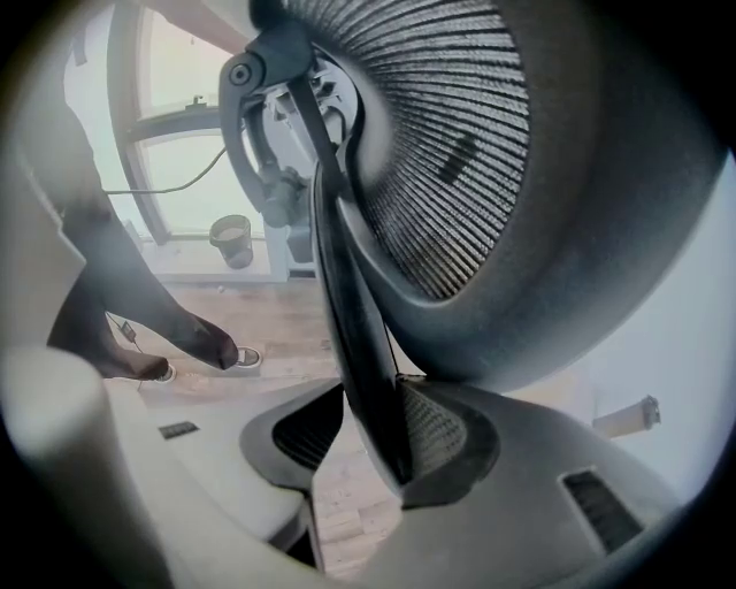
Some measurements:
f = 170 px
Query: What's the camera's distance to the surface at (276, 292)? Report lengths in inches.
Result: Approx. 44.3 in.
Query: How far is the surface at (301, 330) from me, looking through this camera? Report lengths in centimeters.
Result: Approx. 104.8 cm.
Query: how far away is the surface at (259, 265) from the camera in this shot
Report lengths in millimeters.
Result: Approx. 1090 mm.
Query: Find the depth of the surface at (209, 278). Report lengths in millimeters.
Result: Approx. 945 mm.
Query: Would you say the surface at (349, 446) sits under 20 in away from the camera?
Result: No.
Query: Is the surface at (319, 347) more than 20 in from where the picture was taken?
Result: Yes.
